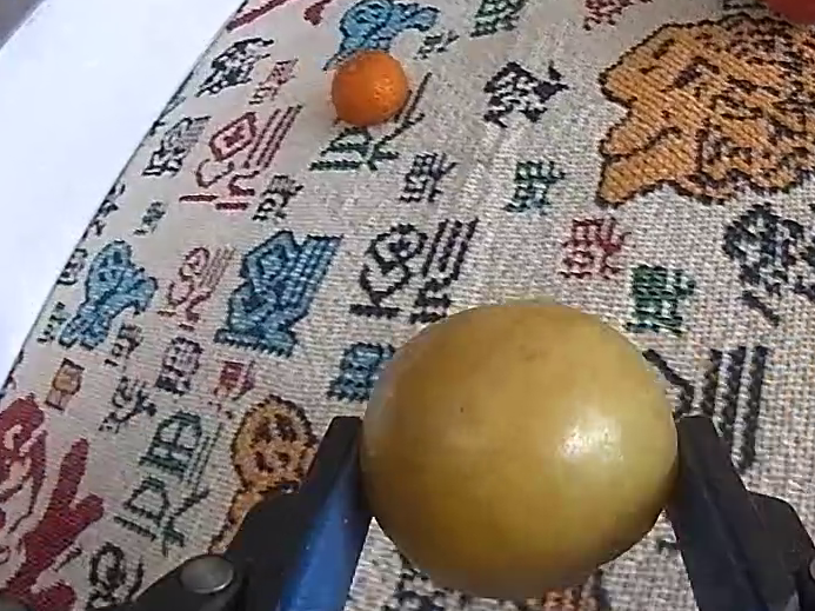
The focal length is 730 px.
Reading the picture as a north-up map, is the small orange @ (372, 84) further south than the yellow fruit @ (515, 434)?
(A) no
(B) yes

A

If the robot finishes with the small orange @ (372, 84) and moves on to the yellow fruit @ (515, 434), is its sideways motion in the image to the left or right?
(A) right
(B) left

A

If the photo is rotated 180 degrees, on which side of the yellow fruit @ (515, 434) does the small orange @ (372, 84) appear, left or right?
(A) left
(B) right

B

If the two were slid sideways, each keeping its distance from the camera, until they overlapped in the picture, which of the small orange @ (372, 84) or the yellow fruit @ (515, 434) would be on top?
(A) the yellow fruit
(B) the small orange

A

If a sensor reports each object's distance from the lens in meters, which reading would be lower, the small orange @ (372, 84) or the yellow fruit @ (515, 434)?
(A) the small orange
(B) the yellow fruit

B

